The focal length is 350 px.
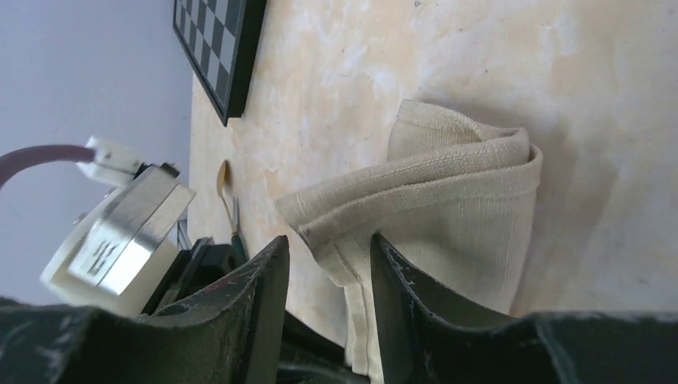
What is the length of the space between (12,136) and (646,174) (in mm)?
700

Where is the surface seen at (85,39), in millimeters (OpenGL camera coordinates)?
(-370, 226, -498)

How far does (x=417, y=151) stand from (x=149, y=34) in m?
0.56

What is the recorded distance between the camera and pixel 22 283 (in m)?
0.59

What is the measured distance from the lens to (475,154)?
0.12 metres

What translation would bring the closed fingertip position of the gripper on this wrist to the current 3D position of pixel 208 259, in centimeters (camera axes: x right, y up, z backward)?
(-6.7, -1.5, -3.7)

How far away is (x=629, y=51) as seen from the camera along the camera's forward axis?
0.347 ft

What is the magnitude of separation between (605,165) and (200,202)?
1.759ft

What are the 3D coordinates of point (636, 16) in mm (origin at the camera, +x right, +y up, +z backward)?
(90, 54, -104)

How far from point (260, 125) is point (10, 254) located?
539mm

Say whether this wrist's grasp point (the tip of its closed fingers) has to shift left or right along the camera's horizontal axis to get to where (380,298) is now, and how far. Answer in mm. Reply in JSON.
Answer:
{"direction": "right", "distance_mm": 18}

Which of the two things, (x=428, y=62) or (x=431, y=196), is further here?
(x=428, y=62)

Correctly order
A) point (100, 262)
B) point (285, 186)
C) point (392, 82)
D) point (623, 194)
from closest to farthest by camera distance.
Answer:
point (623, 194) < point (100, 262) < point (392, 82) < point (285, 186)

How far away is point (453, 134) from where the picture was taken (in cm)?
13.5

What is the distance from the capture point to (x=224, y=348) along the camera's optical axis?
2.38 inches

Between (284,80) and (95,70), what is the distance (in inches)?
15.95

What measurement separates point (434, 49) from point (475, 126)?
5.9 centimetres

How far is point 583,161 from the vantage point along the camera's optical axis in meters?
0.12

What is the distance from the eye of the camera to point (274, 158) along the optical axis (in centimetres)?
31.7

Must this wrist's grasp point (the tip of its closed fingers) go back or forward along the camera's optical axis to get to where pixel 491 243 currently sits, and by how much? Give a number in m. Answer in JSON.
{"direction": "back", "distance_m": 0.019}

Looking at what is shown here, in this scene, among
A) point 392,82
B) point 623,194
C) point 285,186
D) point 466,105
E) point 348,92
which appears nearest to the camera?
point 623,194

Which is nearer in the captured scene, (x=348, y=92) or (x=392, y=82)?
(x=392, y=82)

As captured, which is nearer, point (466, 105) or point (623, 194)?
point (623, 194)

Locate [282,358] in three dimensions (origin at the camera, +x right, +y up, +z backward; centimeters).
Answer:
(-3.1, -8.9, -18.7)

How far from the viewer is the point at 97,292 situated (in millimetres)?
138

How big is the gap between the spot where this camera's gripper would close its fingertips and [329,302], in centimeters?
12.3

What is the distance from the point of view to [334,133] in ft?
0.78
